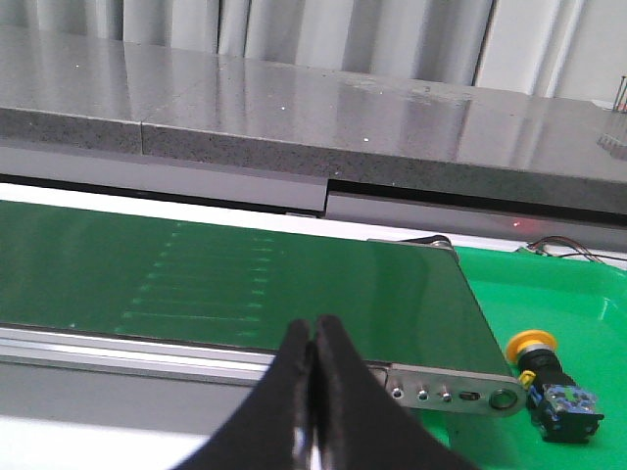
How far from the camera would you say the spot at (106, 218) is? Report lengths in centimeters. 39.7 cm
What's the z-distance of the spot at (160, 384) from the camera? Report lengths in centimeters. 33.6 cm
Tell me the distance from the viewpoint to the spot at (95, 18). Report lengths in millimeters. 1091 mm
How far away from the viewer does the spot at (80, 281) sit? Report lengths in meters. 0.316 m
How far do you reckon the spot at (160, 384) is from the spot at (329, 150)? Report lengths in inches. 12.8 in
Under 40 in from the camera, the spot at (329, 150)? yes
